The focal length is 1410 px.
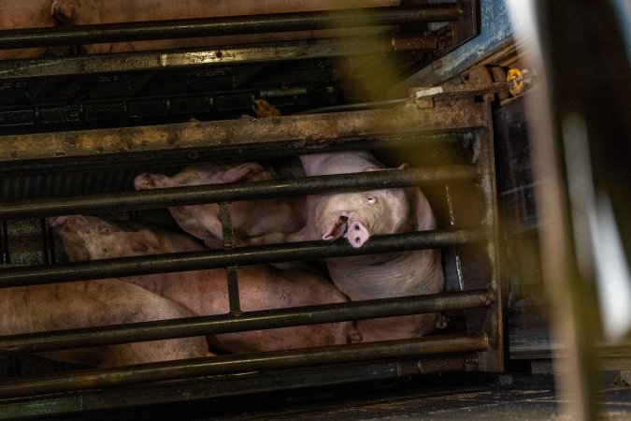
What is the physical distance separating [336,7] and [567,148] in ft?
13.5

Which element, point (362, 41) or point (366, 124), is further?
point (362, 41)

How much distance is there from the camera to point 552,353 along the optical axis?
4328mm

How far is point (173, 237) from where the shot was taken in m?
5.99

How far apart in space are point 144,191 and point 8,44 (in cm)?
59

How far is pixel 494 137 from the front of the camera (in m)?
4.71

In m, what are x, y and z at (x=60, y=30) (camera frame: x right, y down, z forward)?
(-0.76, -0.54, 4.23)

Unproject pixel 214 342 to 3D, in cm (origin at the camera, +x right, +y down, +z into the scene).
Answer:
(-40, 52, 557)

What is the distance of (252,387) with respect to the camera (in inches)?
188

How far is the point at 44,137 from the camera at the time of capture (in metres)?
4.12

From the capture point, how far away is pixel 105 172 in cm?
571

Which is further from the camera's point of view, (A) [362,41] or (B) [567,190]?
(A) [362,41]

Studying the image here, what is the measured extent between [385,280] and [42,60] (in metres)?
1.48

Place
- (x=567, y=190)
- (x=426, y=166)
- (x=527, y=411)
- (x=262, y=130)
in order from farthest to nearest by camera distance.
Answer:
(x=426, y=166) → (x=262, y=130) → (x=527, y=411) → (x=567, y=190)

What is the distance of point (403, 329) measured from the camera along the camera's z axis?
18.1 ft

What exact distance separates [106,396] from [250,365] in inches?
26.1

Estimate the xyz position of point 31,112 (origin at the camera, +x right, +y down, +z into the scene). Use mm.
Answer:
(-1200, -413, 5973)

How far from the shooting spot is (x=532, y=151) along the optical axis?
14.5 ft

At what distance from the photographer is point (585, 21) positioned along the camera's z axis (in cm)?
120

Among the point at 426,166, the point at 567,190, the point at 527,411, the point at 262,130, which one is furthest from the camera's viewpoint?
the point at 426,166

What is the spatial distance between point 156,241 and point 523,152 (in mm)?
1898

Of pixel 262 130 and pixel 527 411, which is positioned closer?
pixel 527 411

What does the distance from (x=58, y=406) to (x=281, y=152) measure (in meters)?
1.16
